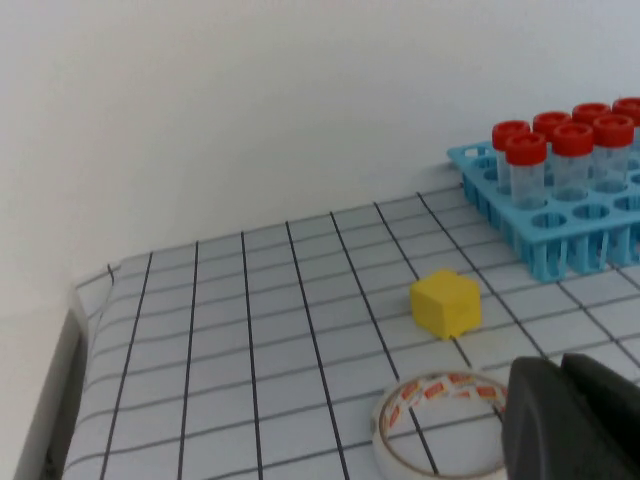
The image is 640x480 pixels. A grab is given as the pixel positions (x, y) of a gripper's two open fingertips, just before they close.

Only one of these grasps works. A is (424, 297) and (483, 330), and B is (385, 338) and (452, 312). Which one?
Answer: A

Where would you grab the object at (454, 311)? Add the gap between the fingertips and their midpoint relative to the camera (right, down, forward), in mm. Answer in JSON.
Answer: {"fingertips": [[393, 317], [502, 318]], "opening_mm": 83, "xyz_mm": [97, 56, 478]}

